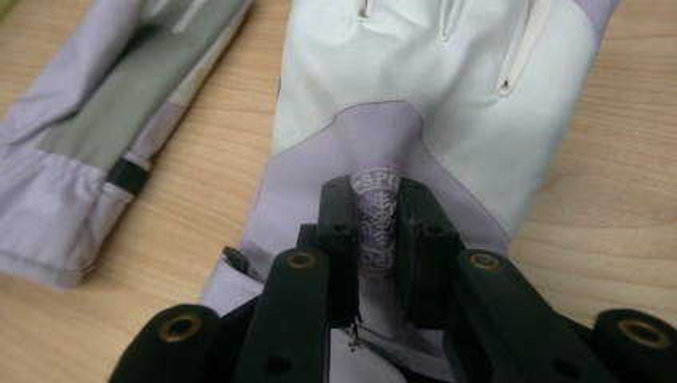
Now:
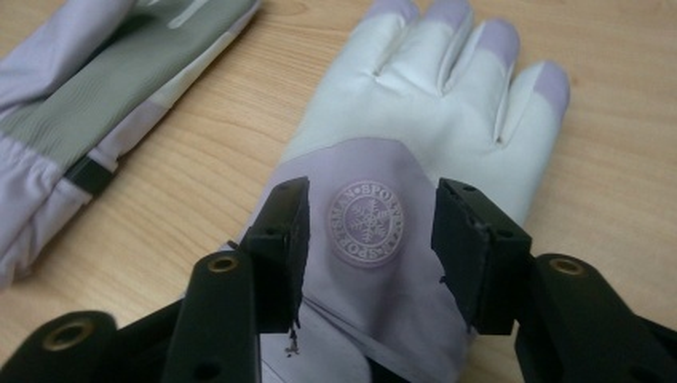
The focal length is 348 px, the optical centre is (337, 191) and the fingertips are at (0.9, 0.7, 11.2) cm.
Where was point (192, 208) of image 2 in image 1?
[225, 191]
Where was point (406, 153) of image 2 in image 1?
[412, 115]
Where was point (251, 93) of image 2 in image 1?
[258, 80]
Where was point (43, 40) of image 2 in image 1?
[64, 63]
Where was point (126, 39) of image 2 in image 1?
[137, 49]
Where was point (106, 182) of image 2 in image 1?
[142, 182]
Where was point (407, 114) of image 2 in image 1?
[407, 64]
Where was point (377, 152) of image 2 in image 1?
[378, 120]
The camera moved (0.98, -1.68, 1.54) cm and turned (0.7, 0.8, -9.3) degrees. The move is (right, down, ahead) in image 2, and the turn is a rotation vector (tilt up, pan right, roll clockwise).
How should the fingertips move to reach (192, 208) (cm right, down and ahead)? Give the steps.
Same point in image 1: (225, 191)
Lens distortion: small
Without the rotation = (225, 191) rotated by (-0.7, -0.8, 9.3) degrees = (221, 177)
Disparity in y = 177 - 208 = -31 px
Pixels from centre = 177 - 191 = -14 px
Depth = (focal length * move down - pixels from centre * move ahead) / disparity = (348 * (-1.68) - (-14) * 1.54) / (-31) = (-584.64 - (-21.56)) / (-31) = -563.08 / (-31) = 18.2 cm
Right of the camera = (x - centre x) * depth / focal length = (192 - 337) * 18.2 / 348 = -7.6 cm
Down from the camera = (y - centre y) * depth / focal length = (208 - 191) * 18.2 / 348 = 0.9 cm
Offset = (right, down, depth) - fingertips = (-7.6, 0.9, 18.2) - (0.9, 0.7, 11.2) = (-8.5, 0.2, 7.0) cm
Between the fingers? no
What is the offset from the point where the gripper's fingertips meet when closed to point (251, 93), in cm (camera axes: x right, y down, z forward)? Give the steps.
Same point in image 1: (258, 80)
Lens distortion: small
Without the rotation = (258, 80) rotated by (-0.7, -0.8, 9.3) degrees = (272, 73)
Disparity in x = 272 - 251 = 21 px
Pixels from centre = 272 - 337 = -65 px
Depth = (focal length * move right - pixels from centre * move ahead) / disparity = (348 * 0.98 - (-65) * 1.54) / 21 = (341.04 - (-100.1)) / 21 = 441.14 / 21 = 21.0 cm
Right of the camera = (x - centre x) * depth / focal length = (251 - 337) * 21.0 / 348 = -5.2 cm
Down from the camera = (y - centre y) * depth / focal length = (93 - 191) * 21.0 / 348 = -5.9 cm
Offset = (right, down, depth) - fingertips = (-5.2, -5.9, 21.0) - (0.9, 0.7, 11.2) = (-6.1, -6.6, 9.8) cm
Between the fingers? no
